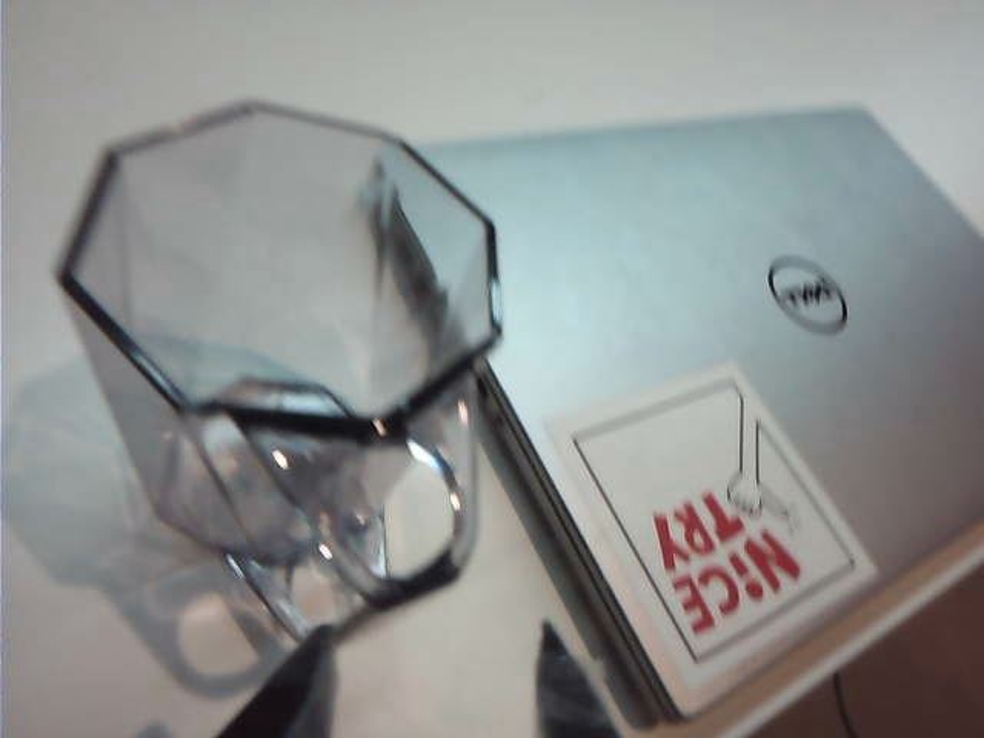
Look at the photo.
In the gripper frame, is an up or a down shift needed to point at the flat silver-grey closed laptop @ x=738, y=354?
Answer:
Move down.
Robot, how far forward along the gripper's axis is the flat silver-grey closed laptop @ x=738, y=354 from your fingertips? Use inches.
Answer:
I'd say 7.1 in.
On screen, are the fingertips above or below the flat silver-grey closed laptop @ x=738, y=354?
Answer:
In the 2D image, the fingertips are below the flat silver-grey closed laptop @ x=738, y=354.
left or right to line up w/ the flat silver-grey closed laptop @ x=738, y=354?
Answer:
Easy: right.
